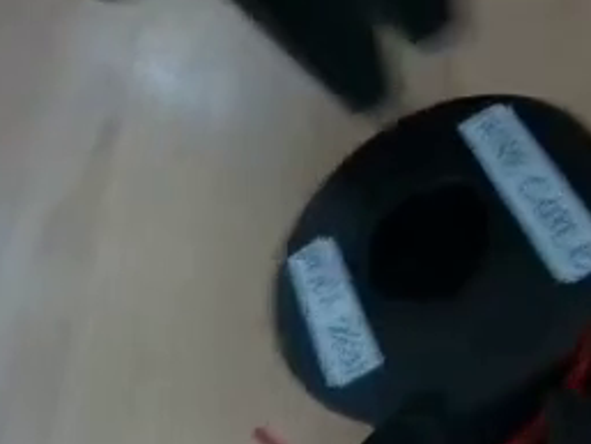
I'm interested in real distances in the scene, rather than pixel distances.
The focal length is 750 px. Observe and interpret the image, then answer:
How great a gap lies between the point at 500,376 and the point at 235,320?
0.329 feet

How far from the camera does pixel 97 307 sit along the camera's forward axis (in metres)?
0.237

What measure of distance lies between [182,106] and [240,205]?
6.7 centimetres

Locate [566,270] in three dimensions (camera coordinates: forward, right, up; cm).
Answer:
(11.1, 4.2, -0.7)

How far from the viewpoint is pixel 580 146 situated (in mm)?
123

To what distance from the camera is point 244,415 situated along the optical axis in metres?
0.177

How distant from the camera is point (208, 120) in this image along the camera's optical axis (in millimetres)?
262

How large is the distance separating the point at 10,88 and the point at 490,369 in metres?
0.317

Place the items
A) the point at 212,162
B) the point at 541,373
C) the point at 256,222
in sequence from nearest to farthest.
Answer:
the point at 541,373
the point at 256,222
the point at 212,162

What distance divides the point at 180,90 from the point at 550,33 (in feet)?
0.464

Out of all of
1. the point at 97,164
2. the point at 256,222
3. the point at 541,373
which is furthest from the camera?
the point at 97,164

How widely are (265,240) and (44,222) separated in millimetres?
109

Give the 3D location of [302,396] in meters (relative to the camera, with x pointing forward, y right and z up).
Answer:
(0.171, 0.002, -0.040)

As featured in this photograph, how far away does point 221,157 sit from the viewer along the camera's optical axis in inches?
9.68

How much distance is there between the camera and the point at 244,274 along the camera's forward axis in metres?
0.207

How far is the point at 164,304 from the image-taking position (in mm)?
219

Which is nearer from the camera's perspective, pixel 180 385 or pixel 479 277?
pixel 479 277

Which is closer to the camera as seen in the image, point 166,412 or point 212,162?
point 166,412

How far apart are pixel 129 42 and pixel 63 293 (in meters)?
0.126

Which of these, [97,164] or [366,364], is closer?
[366,364]

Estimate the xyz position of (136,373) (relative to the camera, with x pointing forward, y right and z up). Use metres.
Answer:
(0.209, -0.042, -0.041)

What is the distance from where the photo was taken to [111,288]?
9.37 inches

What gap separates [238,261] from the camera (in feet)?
0.695
